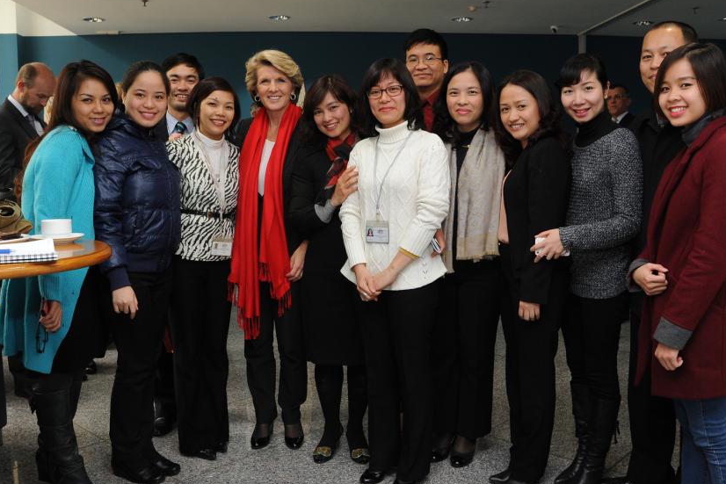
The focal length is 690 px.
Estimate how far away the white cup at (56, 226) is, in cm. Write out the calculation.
Endpoints: (40, 228), (71, 227)
True size ≈ 9.4 cm
Size in the image = √((71 - 40)² + (228 - 227)²) = 31 px
Depth = focal length × true size / size in the image = 690 × 9.4 / 31 = 209.2 cm
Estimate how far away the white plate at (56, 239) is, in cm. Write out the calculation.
Endpoints: (30, 238), (83, 235)
True size ≈ 15.8 cm
Size in the image = √((83 - 30)² + (238 - 235)²) = 53 px
Depth = focal length × true size / size in the image = 690 × 15.8 / 53 = 205.7 cm
